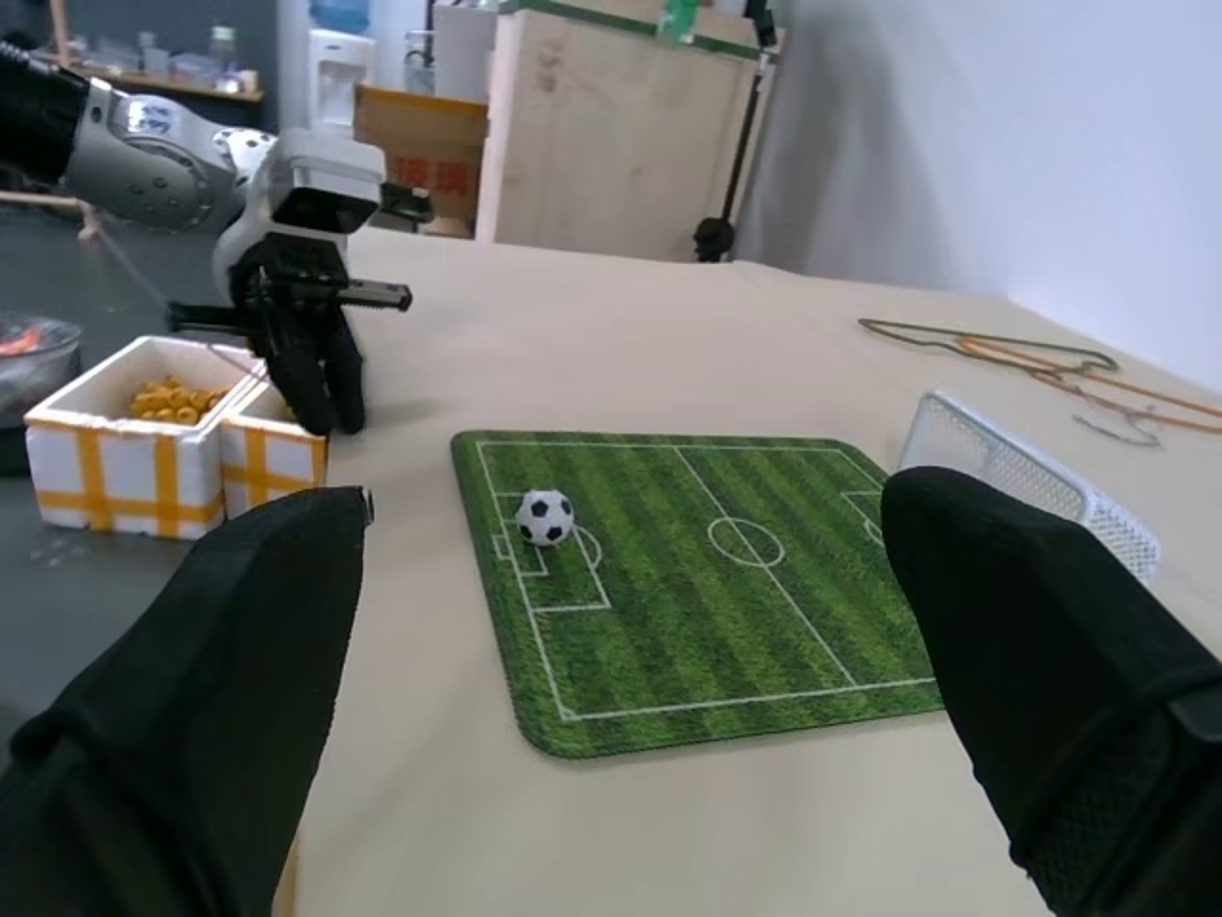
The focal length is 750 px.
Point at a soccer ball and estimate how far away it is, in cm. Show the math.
Location: (545, 514)
Edges: (516, 517), (573, 517)
Size in the image = 573 − 516 = 57 px
Real size ≈ 2.3 cm
Distance from the camera = focal length × real size / size in the image = 750 × 2.3 / 57 = 30.3 cm
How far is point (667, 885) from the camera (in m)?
0.182
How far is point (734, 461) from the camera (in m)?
0.397
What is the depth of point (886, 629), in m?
0.289
